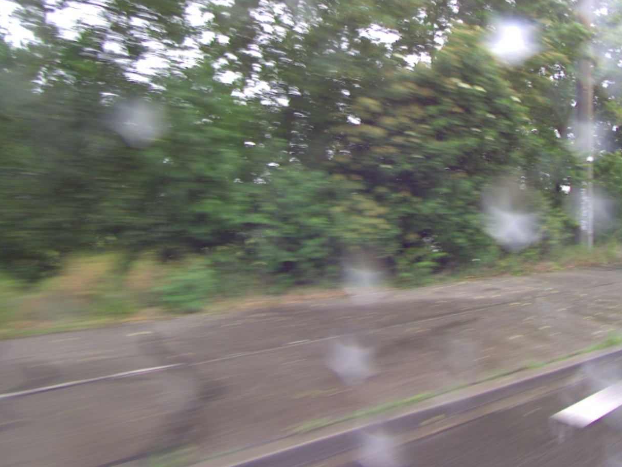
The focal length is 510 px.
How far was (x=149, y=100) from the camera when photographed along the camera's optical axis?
6.52 metres

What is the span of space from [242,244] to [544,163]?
9192mm

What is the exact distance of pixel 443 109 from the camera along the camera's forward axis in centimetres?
878

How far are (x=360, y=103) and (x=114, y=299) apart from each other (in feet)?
15.5

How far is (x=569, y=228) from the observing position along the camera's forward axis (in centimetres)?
1351

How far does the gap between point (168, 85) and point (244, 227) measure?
220cm

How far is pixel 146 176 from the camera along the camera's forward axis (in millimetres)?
7147

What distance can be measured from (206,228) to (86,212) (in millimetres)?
1692

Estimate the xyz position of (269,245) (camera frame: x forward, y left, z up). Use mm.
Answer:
(7721, 610, -171)

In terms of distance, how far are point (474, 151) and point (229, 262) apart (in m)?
5.07

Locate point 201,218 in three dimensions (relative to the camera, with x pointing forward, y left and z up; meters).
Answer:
(7.55, 1.57, 0.21)

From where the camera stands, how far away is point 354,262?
28.9 ft

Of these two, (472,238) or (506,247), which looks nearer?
(472,238)

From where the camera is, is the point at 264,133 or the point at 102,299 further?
the point at 264,133

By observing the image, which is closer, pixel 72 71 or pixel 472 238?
pixel 72 71

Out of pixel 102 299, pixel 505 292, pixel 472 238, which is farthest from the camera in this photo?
pixel 472 238

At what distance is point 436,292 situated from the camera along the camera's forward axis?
27.7 ft

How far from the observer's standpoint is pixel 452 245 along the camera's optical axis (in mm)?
9676

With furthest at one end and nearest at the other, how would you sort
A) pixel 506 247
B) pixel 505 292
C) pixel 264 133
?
pixel 264 133 > pixel 506 247 > pixel 505 292

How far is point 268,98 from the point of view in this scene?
11.0 metres

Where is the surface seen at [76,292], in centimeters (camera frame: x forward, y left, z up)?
(678, 295, -71)

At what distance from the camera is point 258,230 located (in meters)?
7.98

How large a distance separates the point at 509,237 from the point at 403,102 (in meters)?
5.31
